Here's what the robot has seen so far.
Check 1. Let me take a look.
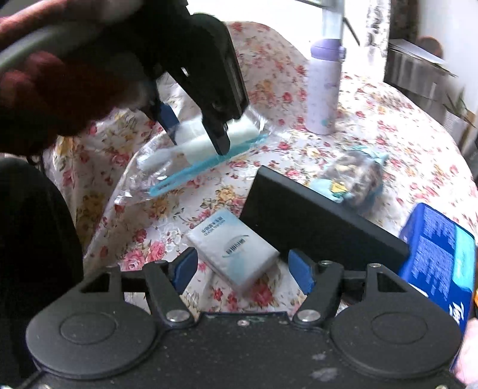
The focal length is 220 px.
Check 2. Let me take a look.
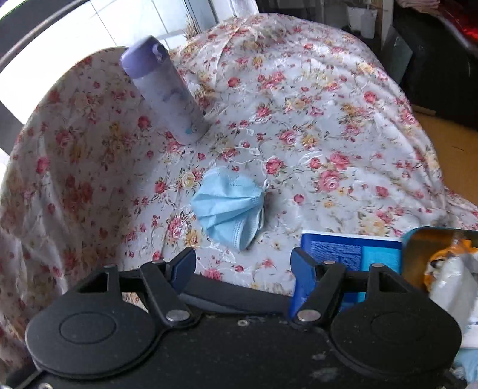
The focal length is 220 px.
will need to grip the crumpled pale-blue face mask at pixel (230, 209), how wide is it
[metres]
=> For the crumpled pale-blue face mask at pixel (230, 209), the width is 0.085m.
